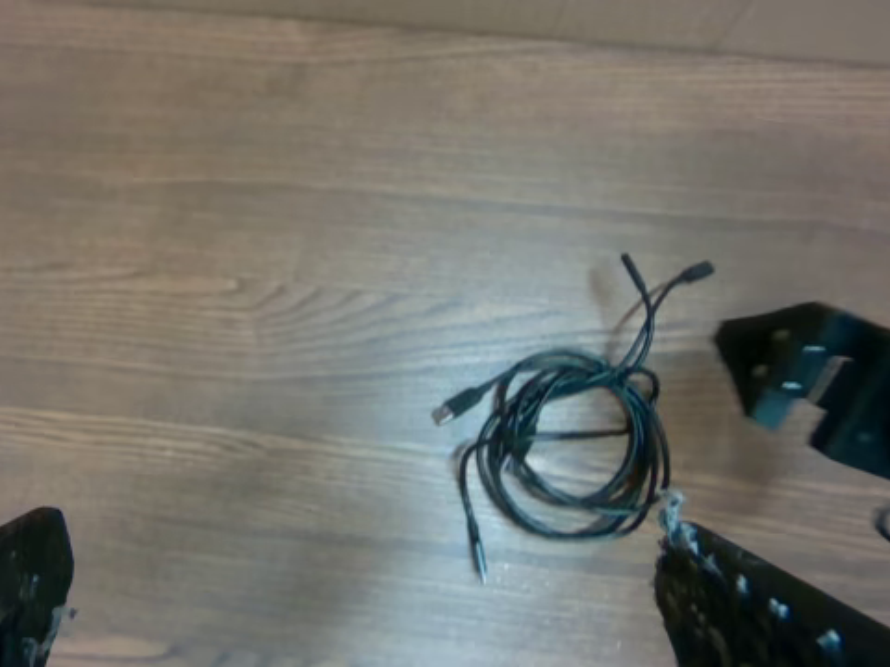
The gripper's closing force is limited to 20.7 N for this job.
Input: Along the approach direction, how far must the gripper still advance to reach the coil at column 575, row 445? Tell me briefly.
Output: 12.5 in ahead.
Input: Must the jaws be moved left so they line up with the coil at column 575, row 445?
Output: No
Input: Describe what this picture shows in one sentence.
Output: A loosely coiled bundle of dark cable with connectors at its ends lies on a brown wood-grain surface, with dark gripper parts visible at the edges of the view.
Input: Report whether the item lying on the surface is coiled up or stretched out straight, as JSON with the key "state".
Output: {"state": "coiled up"}
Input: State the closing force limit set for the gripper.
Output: 20.7 N
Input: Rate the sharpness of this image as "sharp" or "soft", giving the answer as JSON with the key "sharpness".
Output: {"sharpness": "soft"}
